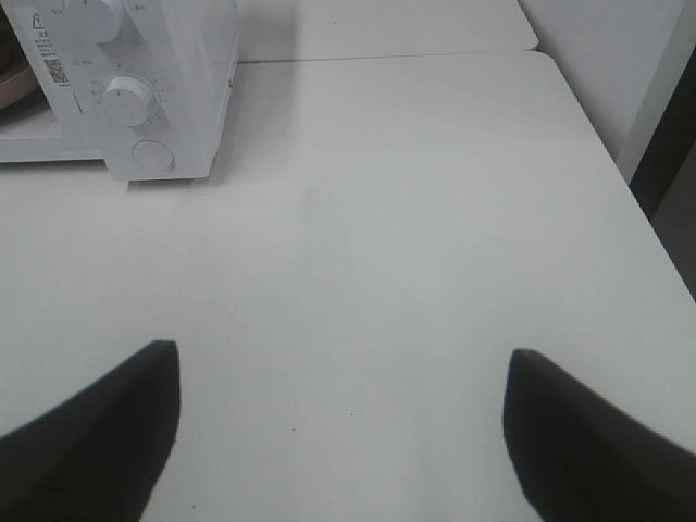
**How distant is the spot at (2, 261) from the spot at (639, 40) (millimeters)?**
632 mm.

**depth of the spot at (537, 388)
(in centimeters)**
11.2 cm.

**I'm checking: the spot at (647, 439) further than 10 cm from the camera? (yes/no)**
No.

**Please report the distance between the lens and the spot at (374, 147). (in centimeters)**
57.7 cm.

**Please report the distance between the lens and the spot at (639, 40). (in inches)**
21.2 in.

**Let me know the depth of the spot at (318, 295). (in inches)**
17.6 in.

